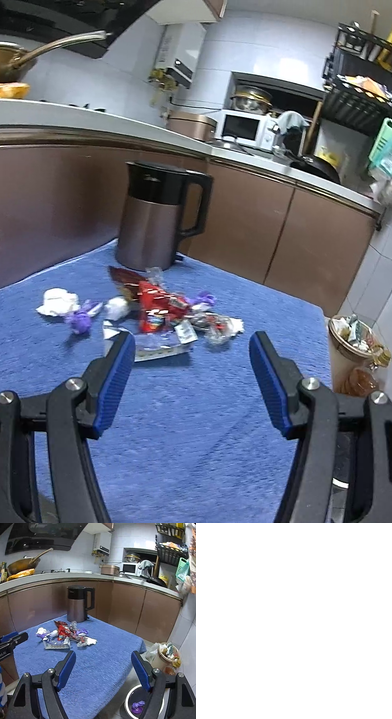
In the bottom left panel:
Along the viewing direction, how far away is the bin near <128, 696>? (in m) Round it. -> 0.35 m from the camera.
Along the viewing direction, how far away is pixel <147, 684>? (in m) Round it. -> 0.06 m from the camera.
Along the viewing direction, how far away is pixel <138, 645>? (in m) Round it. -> 0.45 m from the camera.
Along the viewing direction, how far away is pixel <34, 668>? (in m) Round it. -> 0.27 m from the camera.
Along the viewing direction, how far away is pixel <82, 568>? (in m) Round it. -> 1.35 m from the camera.
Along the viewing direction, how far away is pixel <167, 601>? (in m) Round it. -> 0.80 m from the camera.
